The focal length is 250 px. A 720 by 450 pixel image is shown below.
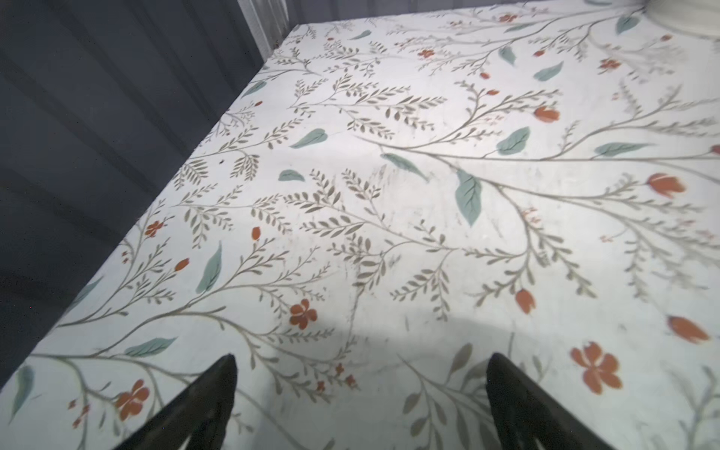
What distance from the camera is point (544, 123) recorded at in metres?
0.17

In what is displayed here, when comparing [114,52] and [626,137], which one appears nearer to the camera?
[626,137]

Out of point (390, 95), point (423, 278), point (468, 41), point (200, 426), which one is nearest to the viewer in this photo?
point (200, 426)

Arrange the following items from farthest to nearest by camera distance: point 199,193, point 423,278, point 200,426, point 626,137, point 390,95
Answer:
point 390,95 → point 199,193 → point 626,137 → point 423,278 → point 200,426

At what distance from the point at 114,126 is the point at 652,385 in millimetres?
380

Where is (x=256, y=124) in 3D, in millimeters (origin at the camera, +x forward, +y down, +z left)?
(239, -89, 98)

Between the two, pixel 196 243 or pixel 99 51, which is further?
pixel 99 51

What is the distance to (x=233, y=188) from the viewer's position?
7.72 inches

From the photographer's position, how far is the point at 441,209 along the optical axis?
0.498ft

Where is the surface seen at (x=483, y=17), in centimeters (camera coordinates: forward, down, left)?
(26.8, -20.7, -13.1)

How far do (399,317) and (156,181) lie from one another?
282 millimetres

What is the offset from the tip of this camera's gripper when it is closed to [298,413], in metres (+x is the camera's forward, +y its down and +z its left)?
(0.016, 0.026, 0.026)

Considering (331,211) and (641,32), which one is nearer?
(331,211)

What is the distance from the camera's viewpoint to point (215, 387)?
8.1 cm

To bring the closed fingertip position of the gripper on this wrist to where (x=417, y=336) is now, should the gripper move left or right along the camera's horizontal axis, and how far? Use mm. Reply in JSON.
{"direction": "right", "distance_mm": 27}

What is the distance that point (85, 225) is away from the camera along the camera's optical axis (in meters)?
0.22

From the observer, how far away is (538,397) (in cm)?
7.1

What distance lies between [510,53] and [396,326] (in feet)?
0.80

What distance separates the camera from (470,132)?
0.18 m

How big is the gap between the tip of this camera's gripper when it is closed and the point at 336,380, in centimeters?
2.7

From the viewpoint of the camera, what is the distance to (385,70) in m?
0.25

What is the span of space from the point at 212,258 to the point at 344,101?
165 millimetres

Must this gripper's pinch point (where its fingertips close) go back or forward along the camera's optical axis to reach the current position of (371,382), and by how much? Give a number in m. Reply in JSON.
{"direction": "forward", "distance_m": 0.018}

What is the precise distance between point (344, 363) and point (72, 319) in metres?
0.18

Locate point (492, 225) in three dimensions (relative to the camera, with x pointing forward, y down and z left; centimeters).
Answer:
(14.0, 0.0, -7.4)

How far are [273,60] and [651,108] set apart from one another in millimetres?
348

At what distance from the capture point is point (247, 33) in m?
0.35
